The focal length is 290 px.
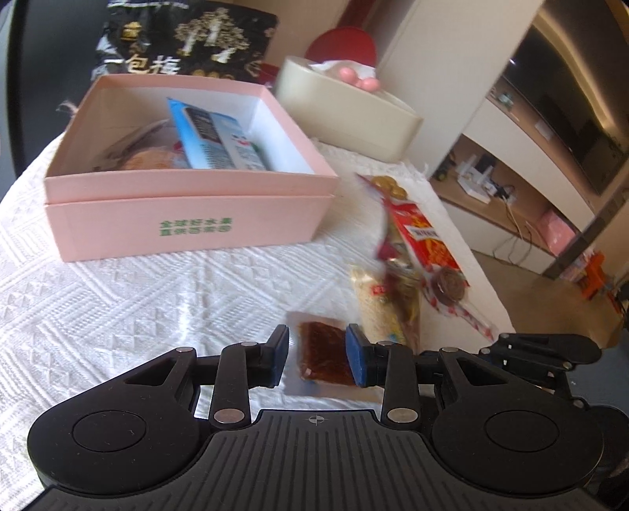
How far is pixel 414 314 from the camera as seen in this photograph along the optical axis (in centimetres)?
22.1

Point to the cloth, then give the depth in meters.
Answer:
[117,295], 0.152 meters

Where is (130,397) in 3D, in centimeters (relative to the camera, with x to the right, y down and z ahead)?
(-4.8, 3.6, 5.9)

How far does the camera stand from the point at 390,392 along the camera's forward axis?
0.238ft

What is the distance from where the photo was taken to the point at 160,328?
0.152m

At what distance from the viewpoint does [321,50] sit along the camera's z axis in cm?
60.6

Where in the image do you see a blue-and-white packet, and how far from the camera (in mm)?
(212, 137), 223 mm

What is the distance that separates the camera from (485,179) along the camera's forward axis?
1560 millimetres

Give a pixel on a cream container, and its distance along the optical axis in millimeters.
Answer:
(354, 117), 386 millimeters

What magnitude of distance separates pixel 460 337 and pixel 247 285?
0.653 feet

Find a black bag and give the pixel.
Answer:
(184, 39)

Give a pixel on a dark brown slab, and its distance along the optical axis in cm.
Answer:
(322,353), 17.7 cm

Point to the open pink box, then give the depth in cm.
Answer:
(188, 219), 17.2 cm

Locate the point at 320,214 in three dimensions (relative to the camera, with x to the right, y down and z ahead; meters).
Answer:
(0.004, -0.035, 0.226)

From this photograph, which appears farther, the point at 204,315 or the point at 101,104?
the point at 101,104

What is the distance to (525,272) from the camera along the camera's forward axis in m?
1.829

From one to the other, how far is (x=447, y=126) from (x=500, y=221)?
0.826 m

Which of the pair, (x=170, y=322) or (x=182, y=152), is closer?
(x=170, y=322)

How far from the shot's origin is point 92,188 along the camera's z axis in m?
0.122

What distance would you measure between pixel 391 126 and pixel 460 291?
26.9 cm

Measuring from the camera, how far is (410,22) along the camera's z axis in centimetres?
68.7

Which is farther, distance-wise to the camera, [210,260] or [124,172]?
[210,260]

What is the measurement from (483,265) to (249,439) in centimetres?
183.1
